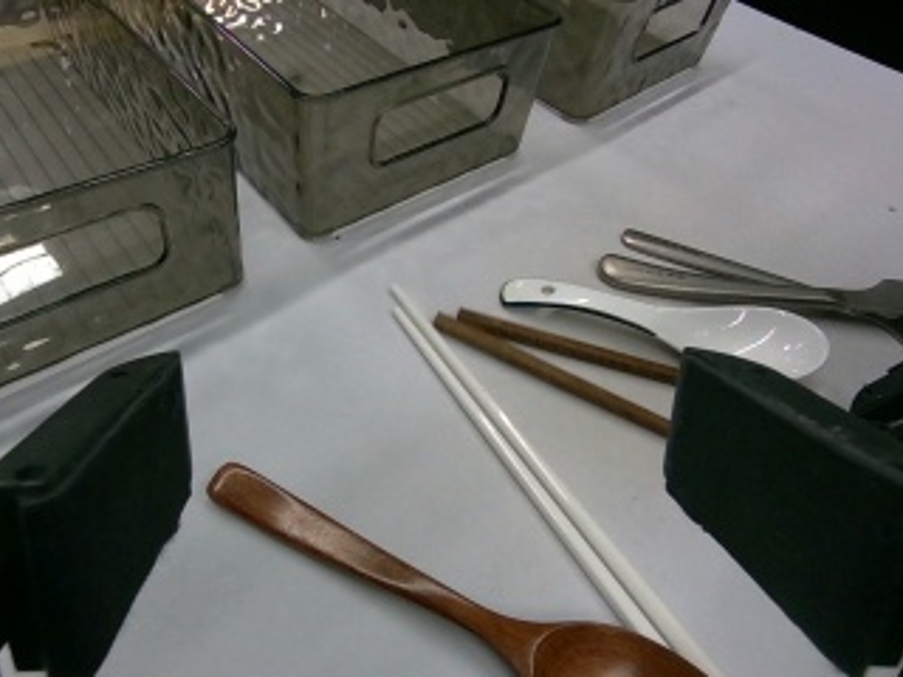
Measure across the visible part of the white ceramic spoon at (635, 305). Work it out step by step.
Physical span ≈ 12.4 cm
Opposite edges: (530, 279), (825, 353)
Apparent span = √((825 − 530)² + (353 − 279)²) = 304 px
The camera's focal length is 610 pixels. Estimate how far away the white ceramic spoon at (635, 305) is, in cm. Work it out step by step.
Depth = focal length × physical span / apparent span = 610 × 12.4 / 304 = 24.9 cm
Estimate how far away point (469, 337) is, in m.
0.266
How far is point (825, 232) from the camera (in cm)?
33.8
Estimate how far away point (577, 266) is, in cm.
30.3
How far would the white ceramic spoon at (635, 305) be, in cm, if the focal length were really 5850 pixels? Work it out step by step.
Depth = focal length × physical span / apparent span = 5850 × 12.4 / 304 = 238.6 cm
